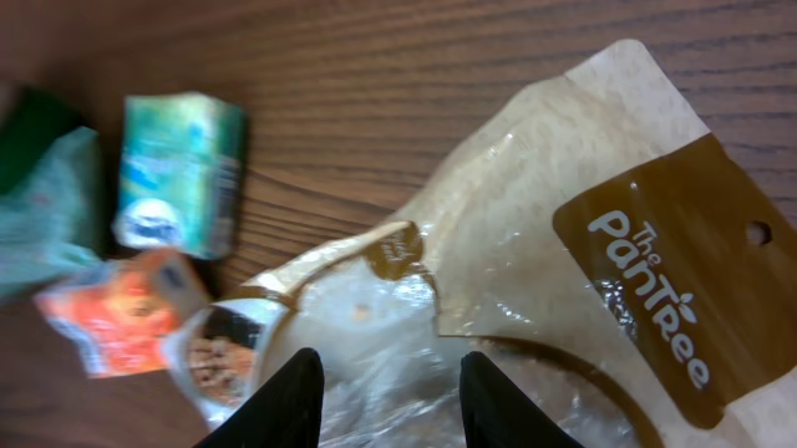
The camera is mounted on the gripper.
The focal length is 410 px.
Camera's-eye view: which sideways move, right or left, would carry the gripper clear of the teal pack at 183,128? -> right
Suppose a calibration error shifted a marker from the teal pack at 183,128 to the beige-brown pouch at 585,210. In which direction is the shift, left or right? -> right
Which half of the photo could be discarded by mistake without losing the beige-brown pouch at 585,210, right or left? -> left
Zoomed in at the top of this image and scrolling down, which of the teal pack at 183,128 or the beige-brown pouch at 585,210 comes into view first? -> the teal pack
